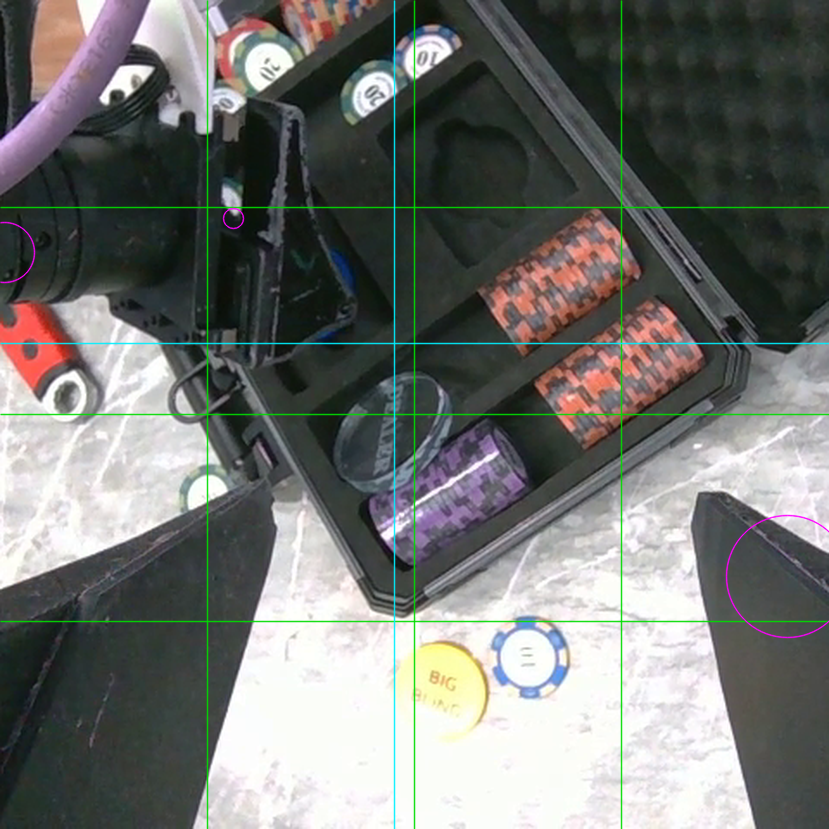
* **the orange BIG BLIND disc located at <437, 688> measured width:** 2 in
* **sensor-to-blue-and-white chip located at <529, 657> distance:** 15 in
